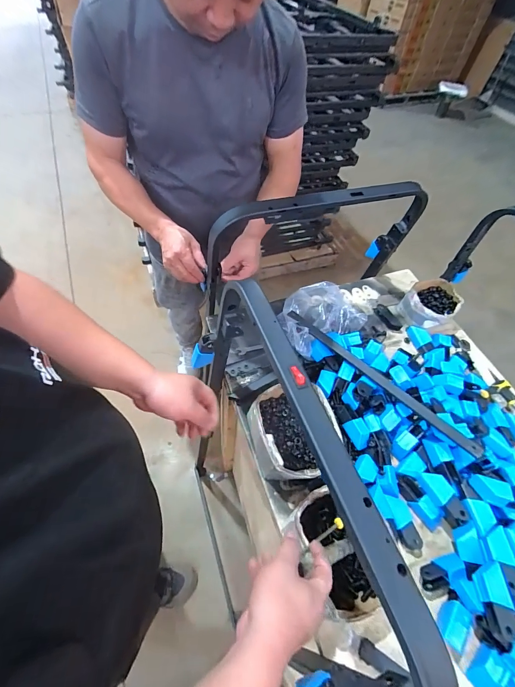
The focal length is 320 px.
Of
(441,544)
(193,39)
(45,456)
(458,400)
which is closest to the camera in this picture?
(45,456)

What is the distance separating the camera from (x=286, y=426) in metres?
0.641

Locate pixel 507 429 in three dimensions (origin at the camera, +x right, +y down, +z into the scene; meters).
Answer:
(0.515, 0.172, 0.709)

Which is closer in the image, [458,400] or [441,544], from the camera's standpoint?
[441,544]

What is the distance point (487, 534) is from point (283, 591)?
0.392 meters

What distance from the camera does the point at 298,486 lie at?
624 millimetres

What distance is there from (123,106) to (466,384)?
0.921 m

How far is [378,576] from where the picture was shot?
0.282m

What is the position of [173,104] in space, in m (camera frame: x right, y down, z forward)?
(-0.166, -0.468, 0.590)

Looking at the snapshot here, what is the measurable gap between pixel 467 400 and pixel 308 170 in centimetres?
134.5

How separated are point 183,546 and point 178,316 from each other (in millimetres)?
842

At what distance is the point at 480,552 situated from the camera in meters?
0.566

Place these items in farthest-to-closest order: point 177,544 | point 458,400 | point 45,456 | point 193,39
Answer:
1. point 177,544
2. point 458,400
3. point 193,39
4. point 45,456

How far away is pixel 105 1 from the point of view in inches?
19.63

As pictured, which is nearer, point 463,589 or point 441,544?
point 463,589

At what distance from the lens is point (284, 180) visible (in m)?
0.829

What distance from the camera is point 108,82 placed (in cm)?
57.1

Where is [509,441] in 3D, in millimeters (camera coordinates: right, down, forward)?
(514, 197, 704)

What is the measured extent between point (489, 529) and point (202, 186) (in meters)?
0.847

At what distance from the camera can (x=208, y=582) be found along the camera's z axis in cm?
115.7

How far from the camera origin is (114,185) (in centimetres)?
68.8

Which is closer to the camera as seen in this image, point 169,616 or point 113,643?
point 113,643

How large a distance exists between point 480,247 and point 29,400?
278.1 cm
